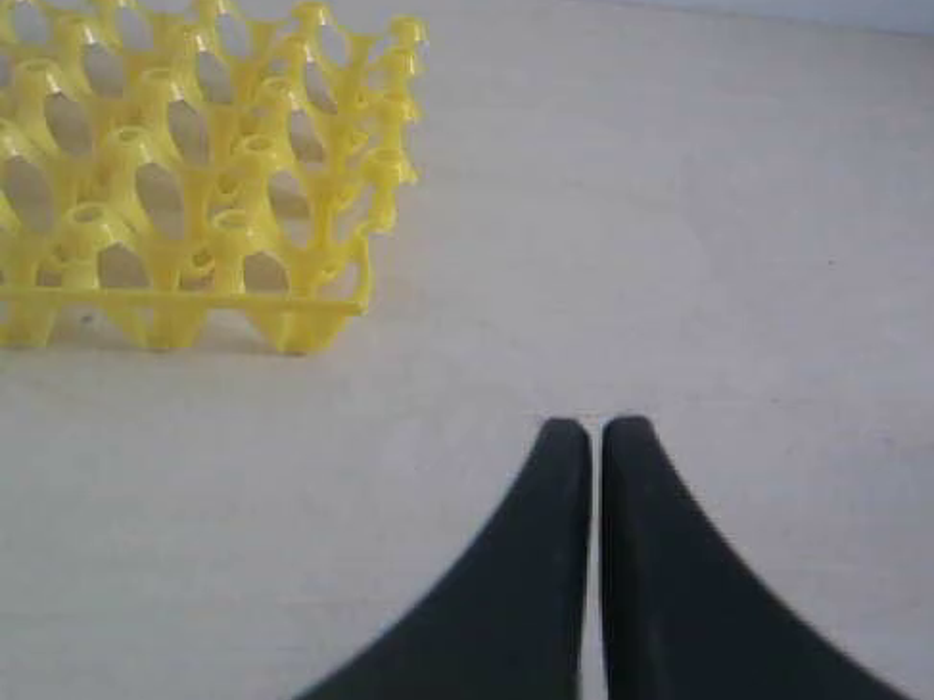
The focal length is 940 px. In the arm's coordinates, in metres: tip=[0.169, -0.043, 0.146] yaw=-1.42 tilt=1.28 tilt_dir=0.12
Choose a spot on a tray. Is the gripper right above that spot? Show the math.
Tray: at (192, 175)
Spot straight below the gripper: below the image
Error right in the image ≈ -0.158 m
Error up in the image ≈ 0.261 m
Image right, in the arm's axes = (cos(yaw), sin(yaw)) = (cos(-1.42), sin(-1.42)) = (0.150, -0.989)
Image up, in the arm's axes = (-sin(yaw), cos(yaw)) = (0.989, 0.150)
Move = error right × image right + error up × image up = -0.158 × (0.150, -0.989) + 0.261 × (0.989, 0.150) = (0.234, 0.195) m
New position = tip + move = (0.169, -0.043) + (0.234, 0.195) = (0.403, 0.152) m
Distance to move = √(0.234² + 0.195²) = 0.305 m
Lined up (within 0.02 m)? 0.305 ≥ 0.02, so no
